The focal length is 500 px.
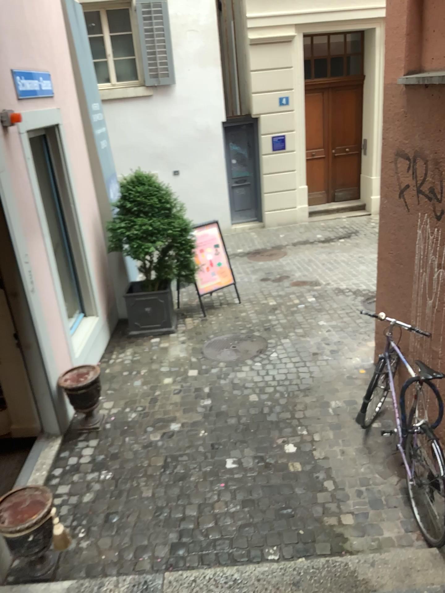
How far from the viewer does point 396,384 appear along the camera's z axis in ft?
11.6

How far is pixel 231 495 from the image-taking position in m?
3.36

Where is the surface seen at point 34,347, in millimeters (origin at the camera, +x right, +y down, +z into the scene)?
(-1450, 446, 3863)

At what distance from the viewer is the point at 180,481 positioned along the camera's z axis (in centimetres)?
353

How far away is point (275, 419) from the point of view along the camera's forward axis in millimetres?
4086

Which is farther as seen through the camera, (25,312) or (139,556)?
(25,312)

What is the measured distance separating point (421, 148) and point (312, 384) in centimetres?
225

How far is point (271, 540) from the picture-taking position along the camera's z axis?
3.00 metres

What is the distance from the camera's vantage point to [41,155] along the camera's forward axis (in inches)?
169

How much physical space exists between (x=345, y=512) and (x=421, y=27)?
125 inches

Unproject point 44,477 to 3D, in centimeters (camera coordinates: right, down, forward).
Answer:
(-132, 139, 369)

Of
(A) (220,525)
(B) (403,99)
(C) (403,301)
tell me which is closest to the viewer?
(A) (220,525)

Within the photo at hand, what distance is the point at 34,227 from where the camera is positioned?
151 inches

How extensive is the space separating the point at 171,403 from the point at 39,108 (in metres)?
2.80

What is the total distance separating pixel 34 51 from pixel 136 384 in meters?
3.11

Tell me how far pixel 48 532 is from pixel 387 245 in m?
2.96

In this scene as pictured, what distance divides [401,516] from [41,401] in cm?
278

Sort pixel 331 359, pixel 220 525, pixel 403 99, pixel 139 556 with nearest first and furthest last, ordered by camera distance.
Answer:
1. pixel 139 556
2. pixel 220 525
3. pixel 403 99
4. pixel 331 359

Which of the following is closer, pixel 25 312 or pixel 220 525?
pixel 220 525

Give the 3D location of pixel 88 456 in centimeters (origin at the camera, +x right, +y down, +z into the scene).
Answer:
(-104, 130, 388)

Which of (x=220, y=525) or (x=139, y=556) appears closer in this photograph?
(x=139, y=556)

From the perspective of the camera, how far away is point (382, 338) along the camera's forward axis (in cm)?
411

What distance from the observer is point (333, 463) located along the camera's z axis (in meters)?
3.56
